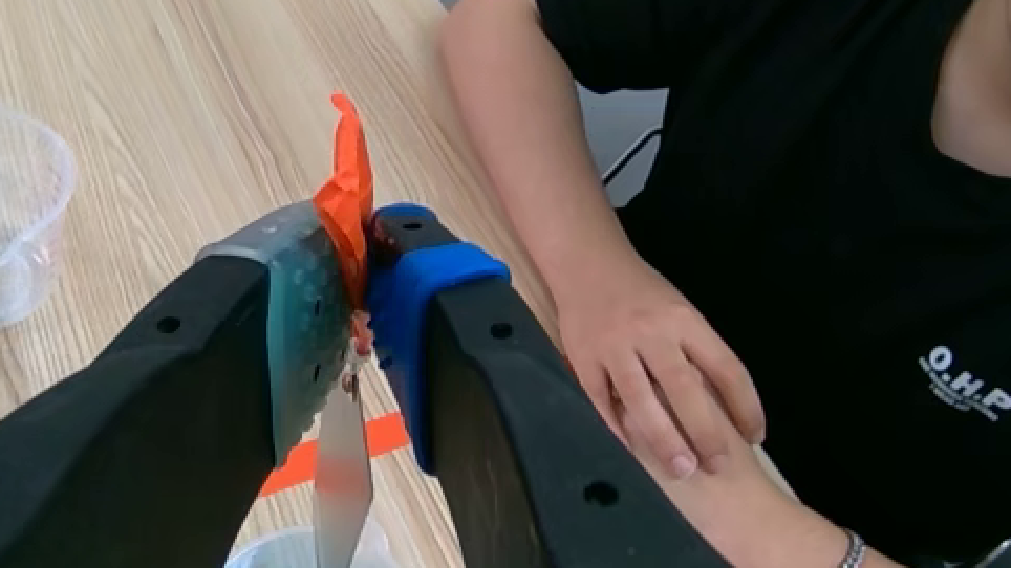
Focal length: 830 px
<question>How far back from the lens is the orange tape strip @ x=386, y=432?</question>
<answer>45.0 centimetres.</answer>
